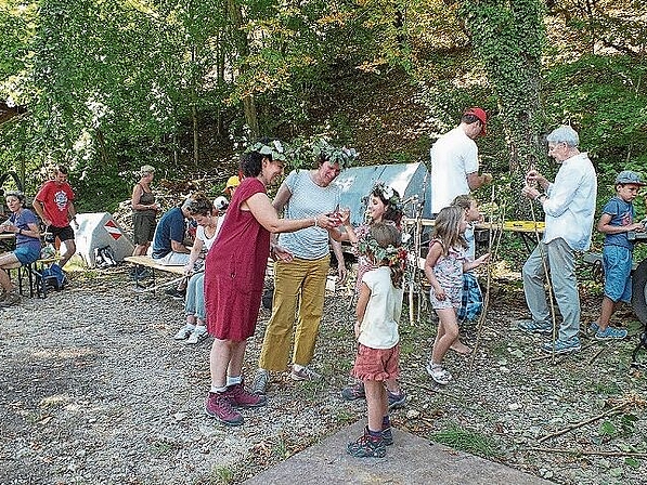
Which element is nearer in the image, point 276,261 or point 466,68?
point 276,261

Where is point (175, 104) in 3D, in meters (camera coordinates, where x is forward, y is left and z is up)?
(15.01, 3.52, 3.28)

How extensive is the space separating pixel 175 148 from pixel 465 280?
481 inches

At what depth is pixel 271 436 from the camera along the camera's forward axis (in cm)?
392

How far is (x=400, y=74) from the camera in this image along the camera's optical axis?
1782 cm

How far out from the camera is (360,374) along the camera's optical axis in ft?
11.4

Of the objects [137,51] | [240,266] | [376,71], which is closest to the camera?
[240,266]

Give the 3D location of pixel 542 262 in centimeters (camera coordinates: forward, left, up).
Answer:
(546, -189, -17)

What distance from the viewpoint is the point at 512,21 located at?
324 inches

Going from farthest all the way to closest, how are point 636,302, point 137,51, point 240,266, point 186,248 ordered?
point 137,51 → point 186,248 → point 636,302 → point 240,266

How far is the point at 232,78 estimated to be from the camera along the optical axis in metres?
16.2

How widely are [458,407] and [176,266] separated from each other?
12.7 feet

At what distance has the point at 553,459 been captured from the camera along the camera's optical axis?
142 inches

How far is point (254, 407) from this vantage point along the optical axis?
14.2 feet

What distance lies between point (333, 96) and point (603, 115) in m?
9.86

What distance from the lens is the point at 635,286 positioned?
5.59 metres

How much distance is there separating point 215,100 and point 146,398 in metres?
12.6

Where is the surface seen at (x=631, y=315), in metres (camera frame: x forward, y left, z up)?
(6.17, -3.01, -0.71)

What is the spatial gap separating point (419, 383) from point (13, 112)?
397 inches

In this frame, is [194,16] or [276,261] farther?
[194,16]

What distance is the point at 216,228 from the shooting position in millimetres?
6136

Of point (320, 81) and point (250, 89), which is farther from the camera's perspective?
point (320, 81)

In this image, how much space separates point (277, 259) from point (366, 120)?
12.6 m
